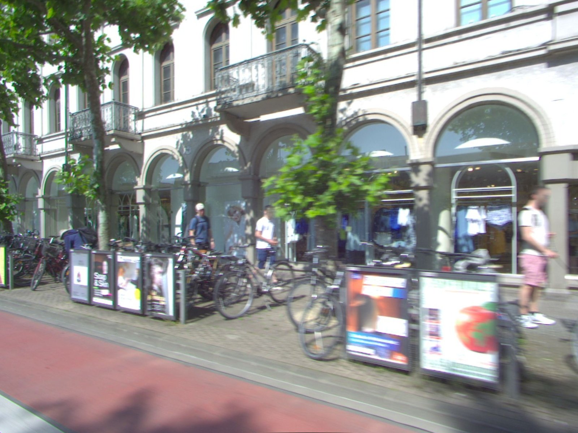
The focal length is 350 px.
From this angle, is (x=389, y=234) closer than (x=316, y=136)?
No

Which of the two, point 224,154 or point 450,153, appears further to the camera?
point 224,154

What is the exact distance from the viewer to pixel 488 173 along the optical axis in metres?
11.8

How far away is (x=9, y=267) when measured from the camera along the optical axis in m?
8.51

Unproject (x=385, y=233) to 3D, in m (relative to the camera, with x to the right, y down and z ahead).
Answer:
(2.64, 0.45, 9.52)

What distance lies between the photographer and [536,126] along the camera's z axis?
6.81m

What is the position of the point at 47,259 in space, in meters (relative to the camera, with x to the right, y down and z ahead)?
(-5.57, 0.97, 8.49)

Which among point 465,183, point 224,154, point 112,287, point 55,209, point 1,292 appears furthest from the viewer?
point 55,209

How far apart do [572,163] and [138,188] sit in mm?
12758

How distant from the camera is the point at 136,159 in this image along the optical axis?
13559mm

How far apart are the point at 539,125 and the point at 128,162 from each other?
13.5m

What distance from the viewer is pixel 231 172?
38.6 ft

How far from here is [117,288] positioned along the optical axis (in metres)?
6.04

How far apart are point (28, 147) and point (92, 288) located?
16071 mm

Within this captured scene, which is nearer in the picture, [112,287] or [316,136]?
[316,136]

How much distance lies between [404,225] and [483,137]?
8.83 feet

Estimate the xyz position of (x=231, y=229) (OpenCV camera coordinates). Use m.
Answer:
(-1.98, 0.44, 12.41)

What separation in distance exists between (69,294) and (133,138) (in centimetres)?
684

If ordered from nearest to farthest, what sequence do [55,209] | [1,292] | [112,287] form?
[112,287]
[1,292]
[55,209]

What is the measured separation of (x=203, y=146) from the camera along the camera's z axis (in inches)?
454

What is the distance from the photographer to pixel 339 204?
16.8 ft

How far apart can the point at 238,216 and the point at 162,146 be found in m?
3.60

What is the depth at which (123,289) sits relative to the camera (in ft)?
19.6
